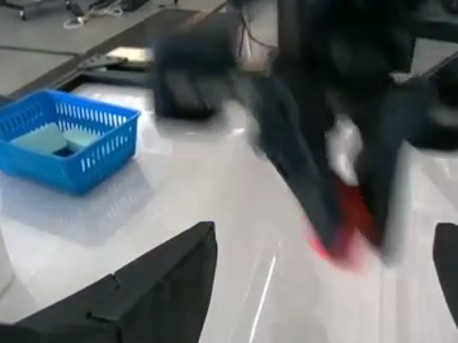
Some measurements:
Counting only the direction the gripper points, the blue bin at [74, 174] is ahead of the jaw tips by 11.4 inches.
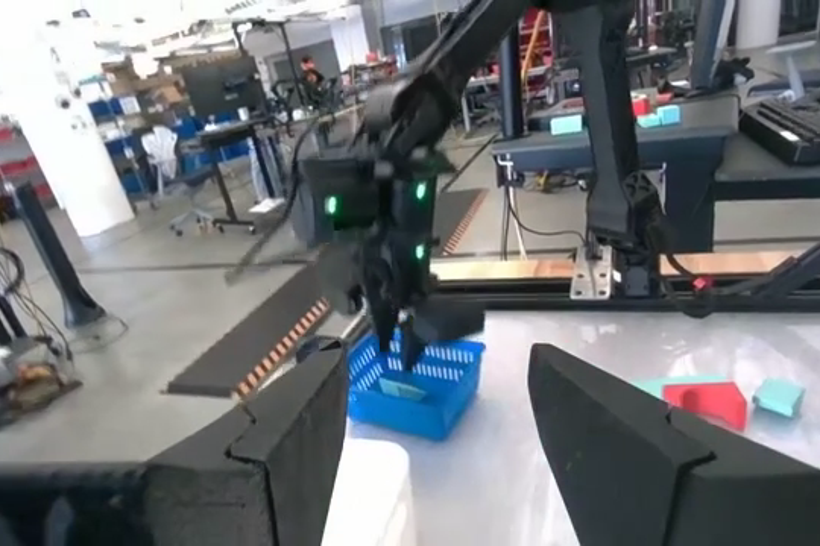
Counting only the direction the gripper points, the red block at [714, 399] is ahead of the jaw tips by 11.2 inches.
